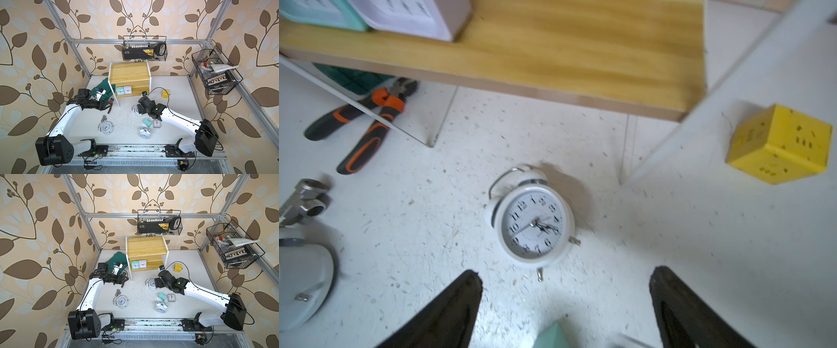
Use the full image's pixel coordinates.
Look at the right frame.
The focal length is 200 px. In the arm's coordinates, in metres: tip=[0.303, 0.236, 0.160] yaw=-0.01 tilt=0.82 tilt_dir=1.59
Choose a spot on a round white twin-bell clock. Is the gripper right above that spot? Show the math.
Round white twin-bell clock: pixel (535, 224)
Where the gripper would land: (566, 262)
Gap right in the image ≈ -0.032 m
Gap up in the image ≈ 0.037 m
Image right, in the arm's axes = (cos(yaw), sin(yaw)) = (cos(-0.01), sin(-0.01)) = (1.000, -0.010)
Image up, in the arm's axes = (-sin(yaw), cos(yaw)) = (0.010, 1.000)
Move = gap right × image right + gap up × image up = -0.032 × (1.000, -0.010) + 0.037 × (0.010, 1.000) = (-0.032, 0.037) m
Target = tip + move = (0.303, 0.236) + (-0.032, 0.037) = (0.271, 0.273) m
Distance to move = √((-0.032)² + 0.037²) = 0.049 m
Lined up (within 0.02 m)? 0.049 ≥ 0.02, so no
